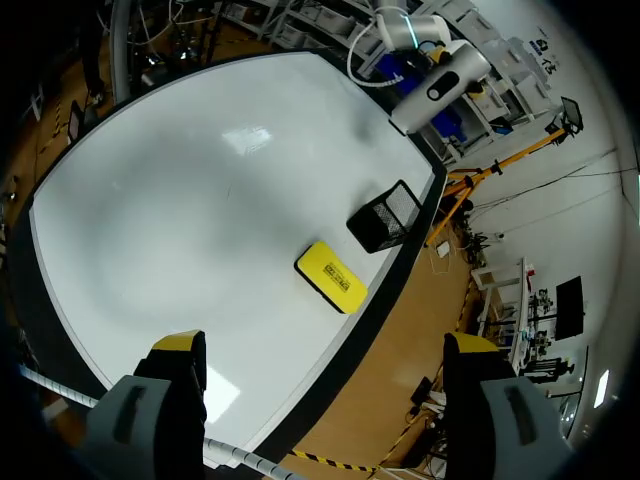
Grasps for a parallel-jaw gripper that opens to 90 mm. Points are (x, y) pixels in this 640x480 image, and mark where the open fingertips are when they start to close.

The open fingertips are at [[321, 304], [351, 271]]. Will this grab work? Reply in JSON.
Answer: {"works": true}

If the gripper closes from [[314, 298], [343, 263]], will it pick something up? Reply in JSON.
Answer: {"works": true}

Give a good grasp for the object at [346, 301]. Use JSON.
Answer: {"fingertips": [[311, 299], [342, 258]]}

